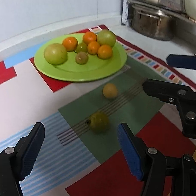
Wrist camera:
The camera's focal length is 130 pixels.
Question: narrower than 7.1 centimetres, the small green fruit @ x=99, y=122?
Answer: Yes

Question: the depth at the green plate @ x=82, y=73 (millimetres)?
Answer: Depth: 249 millimetres.

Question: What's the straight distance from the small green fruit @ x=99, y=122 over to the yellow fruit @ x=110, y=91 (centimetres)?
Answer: ~6.3 centimetres

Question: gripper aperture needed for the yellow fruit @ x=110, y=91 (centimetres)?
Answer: The yellow fruit @ x=110, y=91: about 2.6 centimetres.

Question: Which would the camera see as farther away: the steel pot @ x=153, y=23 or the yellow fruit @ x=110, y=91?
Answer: The steel pot sits farther back.

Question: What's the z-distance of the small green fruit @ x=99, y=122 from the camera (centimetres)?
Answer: Its depth is about 16.7 centimetres.

